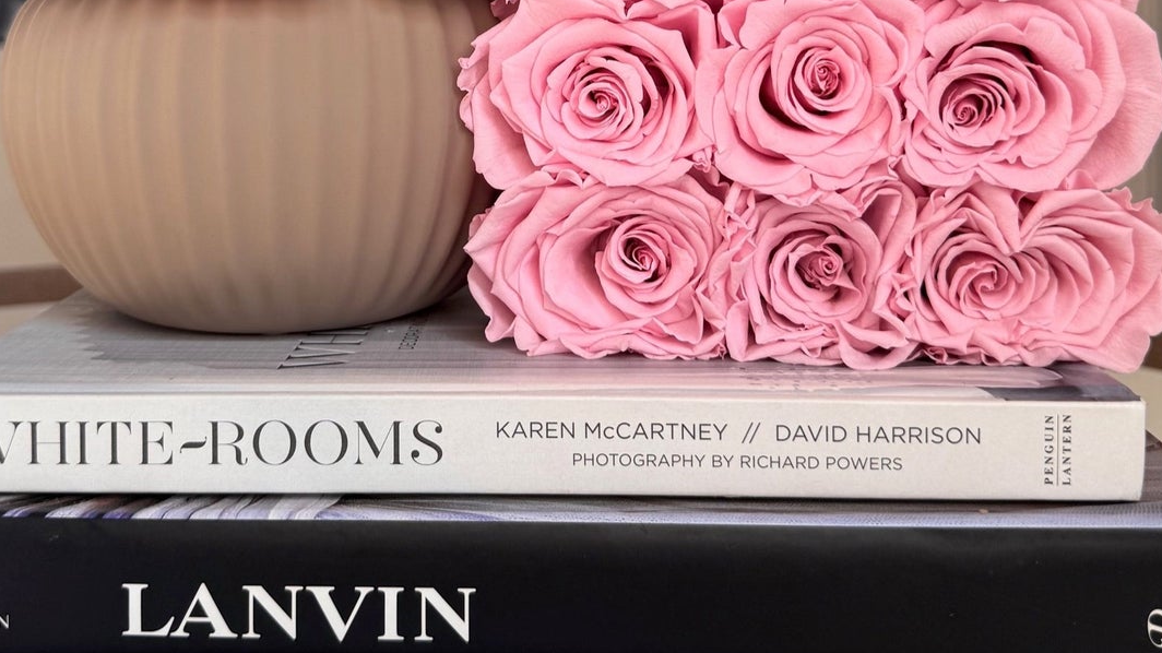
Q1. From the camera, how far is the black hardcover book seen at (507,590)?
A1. ~18.2 inches.

